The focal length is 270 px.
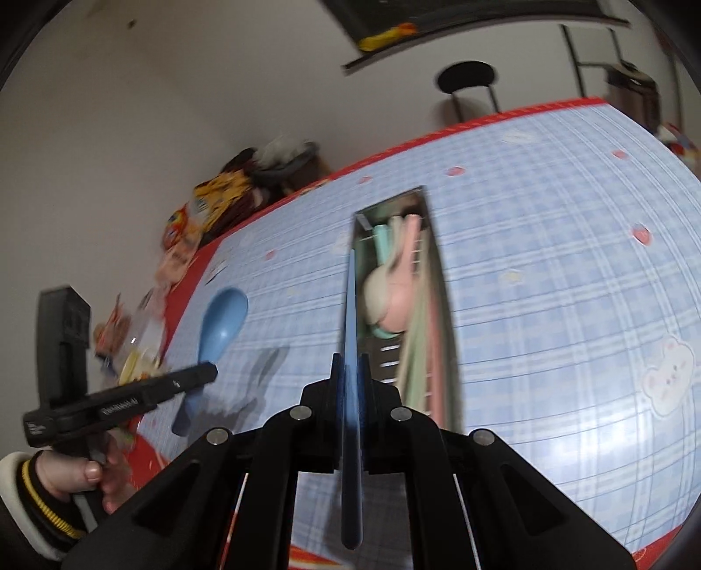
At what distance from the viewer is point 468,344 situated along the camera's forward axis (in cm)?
20.3

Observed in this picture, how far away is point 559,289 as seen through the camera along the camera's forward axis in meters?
0.18

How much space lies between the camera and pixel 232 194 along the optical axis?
94.2 cm

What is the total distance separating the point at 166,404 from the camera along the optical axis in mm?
413

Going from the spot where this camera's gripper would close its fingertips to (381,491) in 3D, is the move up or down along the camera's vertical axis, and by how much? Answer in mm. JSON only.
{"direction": "down", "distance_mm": 117}

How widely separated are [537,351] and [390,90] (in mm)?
1205

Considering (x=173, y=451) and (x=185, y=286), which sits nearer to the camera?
(x=173, y=451)

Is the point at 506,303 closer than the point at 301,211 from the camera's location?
Yes

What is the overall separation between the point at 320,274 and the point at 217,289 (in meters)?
0.32

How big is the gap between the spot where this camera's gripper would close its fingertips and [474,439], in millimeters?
75

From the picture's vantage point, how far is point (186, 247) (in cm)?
85.0

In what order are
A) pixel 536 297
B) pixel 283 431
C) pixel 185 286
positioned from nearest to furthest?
pixel 283 431 < pixel 536 297 < pixel 185 286

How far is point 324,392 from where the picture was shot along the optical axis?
91 mm

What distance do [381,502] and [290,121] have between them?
140.9cm

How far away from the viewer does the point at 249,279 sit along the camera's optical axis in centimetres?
48.7

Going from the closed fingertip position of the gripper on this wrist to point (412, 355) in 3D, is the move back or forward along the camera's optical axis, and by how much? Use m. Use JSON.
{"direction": "forward", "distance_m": 0.085}

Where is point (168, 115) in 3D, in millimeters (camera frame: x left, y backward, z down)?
(889, -890, -869)

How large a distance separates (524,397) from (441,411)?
6.4cm

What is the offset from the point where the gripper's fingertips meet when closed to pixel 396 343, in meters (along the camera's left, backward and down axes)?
(-0.042, -0.112, 0.010)

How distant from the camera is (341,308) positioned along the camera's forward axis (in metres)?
0.31

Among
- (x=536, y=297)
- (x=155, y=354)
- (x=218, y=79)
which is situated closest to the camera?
(x=536, y=297)

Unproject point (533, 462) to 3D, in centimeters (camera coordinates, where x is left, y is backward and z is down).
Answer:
(-12.3, -12.1, 11.4)

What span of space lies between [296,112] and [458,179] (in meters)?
1.10

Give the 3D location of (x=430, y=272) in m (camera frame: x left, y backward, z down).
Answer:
(-0.079, -0.251, -0.018)

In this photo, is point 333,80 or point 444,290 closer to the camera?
point 444,290

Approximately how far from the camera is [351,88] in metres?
0.95

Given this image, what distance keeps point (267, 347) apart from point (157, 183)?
1.03 m
